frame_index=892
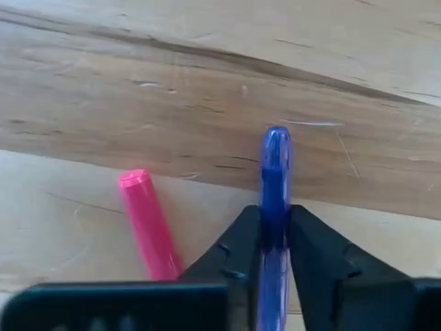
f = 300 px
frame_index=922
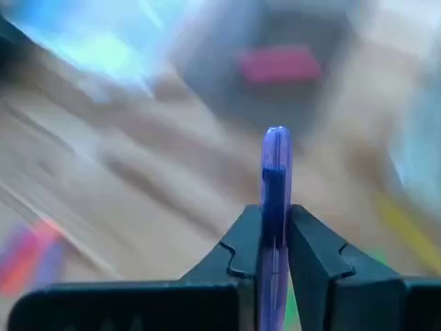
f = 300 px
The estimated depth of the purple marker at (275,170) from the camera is 10 cm.
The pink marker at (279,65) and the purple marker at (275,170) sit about 29 cm from each other.
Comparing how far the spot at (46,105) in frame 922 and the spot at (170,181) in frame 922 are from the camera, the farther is the spot at (46,105) in frame 922.
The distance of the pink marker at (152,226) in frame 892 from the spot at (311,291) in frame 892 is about 5 cm.
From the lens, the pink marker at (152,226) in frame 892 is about 10 cm away.
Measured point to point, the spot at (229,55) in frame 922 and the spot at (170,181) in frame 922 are 17 cm apart.
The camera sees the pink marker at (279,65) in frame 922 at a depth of 35 cm.
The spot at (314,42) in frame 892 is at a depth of 9 cm.
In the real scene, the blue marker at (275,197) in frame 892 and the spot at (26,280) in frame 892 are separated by 9 cm, point to point.
